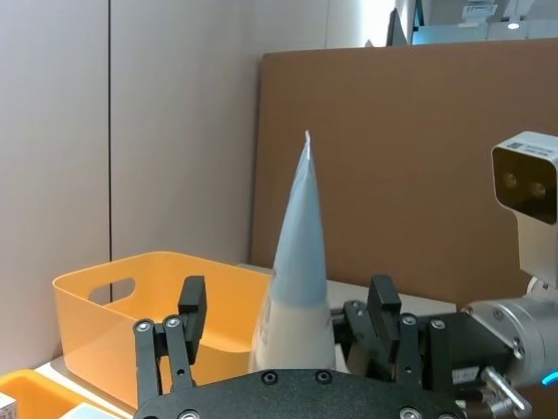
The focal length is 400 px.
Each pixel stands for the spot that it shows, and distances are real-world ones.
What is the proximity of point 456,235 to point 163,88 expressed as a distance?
609 millimetres

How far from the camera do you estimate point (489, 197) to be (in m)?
0.743

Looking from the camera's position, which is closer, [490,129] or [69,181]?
[69,181]

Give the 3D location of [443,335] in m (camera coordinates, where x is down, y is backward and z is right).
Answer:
(0.049, -0.152, 0.064)

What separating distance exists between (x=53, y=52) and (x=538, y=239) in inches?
20.41

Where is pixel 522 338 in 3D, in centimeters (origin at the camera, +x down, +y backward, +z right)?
(8.0, -24.4, 15.2)

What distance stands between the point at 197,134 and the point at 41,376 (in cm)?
49.1

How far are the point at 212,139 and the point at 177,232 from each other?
0.200 metres

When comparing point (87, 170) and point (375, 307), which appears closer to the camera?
point (375, 307)

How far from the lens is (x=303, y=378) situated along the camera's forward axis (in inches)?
4.98

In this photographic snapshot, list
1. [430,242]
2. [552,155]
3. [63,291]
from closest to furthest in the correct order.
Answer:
[552,155]
[63,291]
[430,242]

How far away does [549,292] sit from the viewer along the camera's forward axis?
27.5cm

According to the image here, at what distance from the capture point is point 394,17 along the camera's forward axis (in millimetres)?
2060

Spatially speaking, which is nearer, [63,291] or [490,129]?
[63,291]

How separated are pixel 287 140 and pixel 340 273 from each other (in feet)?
1.075

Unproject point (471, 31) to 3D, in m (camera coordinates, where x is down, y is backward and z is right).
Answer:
(-1.425, -3.167, 1.541)

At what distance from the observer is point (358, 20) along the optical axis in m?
1.645

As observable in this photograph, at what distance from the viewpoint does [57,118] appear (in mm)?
474

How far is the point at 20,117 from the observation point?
431 millimetres

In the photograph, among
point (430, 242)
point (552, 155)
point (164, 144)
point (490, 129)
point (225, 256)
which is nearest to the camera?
point (552, 155)

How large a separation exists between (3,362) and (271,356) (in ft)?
1.432

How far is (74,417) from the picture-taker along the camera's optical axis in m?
0.260

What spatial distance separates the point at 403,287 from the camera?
843mm
